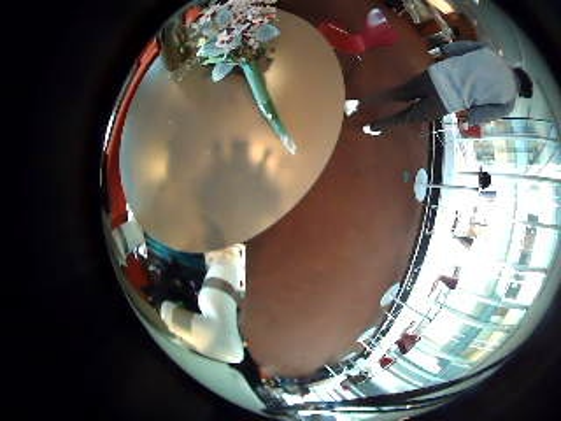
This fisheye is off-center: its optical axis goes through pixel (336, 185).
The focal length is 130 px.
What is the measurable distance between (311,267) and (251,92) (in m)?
1.385

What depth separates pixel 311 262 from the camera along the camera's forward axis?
45.45 inches

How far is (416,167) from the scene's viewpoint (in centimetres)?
200.2

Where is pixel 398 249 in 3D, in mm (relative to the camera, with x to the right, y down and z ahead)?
(1039, 1077, 1929)

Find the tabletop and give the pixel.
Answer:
(193, 176)

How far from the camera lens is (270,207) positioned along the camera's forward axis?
1.008 feet

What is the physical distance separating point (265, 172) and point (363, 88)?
151.2cm

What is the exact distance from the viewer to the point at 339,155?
1.228 meters

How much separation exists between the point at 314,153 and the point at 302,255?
1.078 m

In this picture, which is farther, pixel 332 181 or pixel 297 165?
pixel 332 181

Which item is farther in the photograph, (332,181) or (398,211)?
(398,211)

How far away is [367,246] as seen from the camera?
5.013 feet

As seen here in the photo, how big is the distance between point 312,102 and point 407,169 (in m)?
1.904

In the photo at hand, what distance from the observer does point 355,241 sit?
4.638ft

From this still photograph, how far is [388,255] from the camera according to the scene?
1.788m

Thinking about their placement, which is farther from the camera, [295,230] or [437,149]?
[437,149]

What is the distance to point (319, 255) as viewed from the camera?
1.200 m

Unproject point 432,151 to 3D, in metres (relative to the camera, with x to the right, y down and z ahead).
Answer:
(1.897, -0.665, 2.204)
